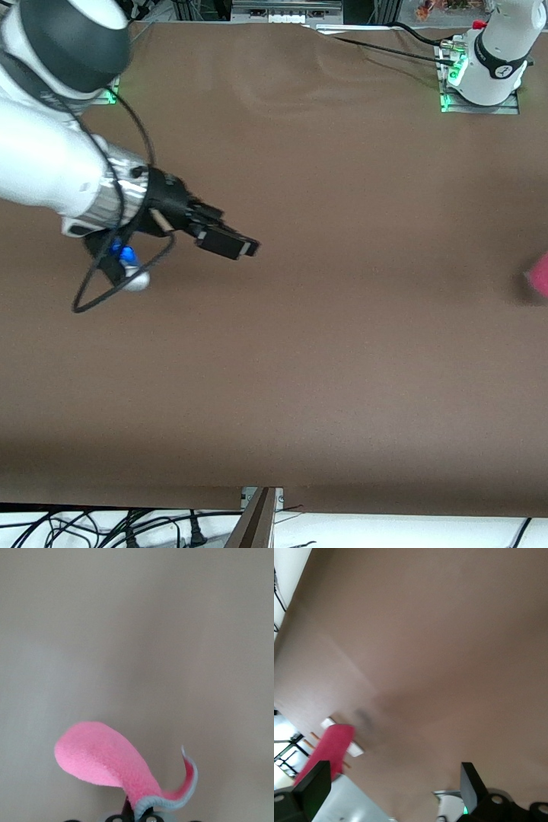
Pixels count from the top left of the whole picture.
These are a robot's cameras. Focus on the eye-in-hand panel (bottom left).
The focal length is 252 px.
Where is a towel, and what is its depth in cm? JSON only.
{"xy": [122, 765], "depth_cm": 16.6}
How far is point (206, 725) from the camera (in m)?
0.548
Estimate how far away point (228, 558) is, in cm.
61.9
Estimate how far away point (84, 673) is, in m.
0.482
